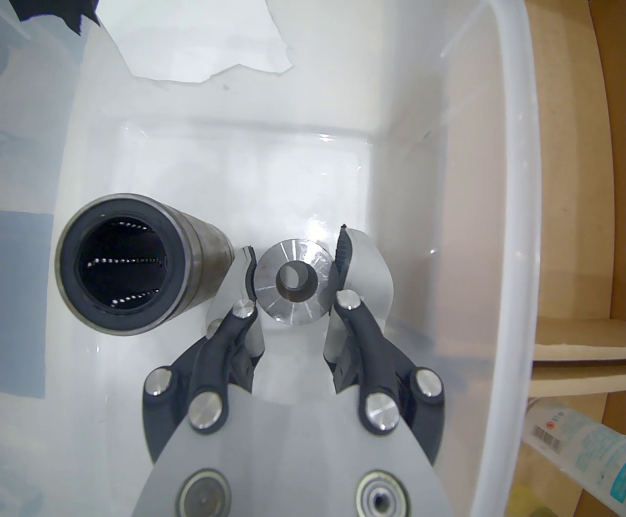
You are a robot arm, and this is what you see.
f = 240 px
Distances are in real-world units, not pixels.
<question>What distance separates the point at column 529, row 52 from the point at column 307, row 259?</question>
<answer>10.3 cm</answer>
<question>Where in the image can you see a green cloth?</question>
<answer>no green cloth in this image</answer>
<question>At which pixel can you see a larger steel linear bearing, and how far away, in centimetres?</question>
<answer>column 137, row 263, 11.7 cm</answer>
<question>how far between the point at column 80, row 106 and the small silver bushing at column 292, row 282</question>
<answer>17.7 cm</answer>
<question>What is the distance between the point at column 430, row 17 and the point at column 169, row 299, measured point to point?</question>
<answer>13.8 cm</answer>
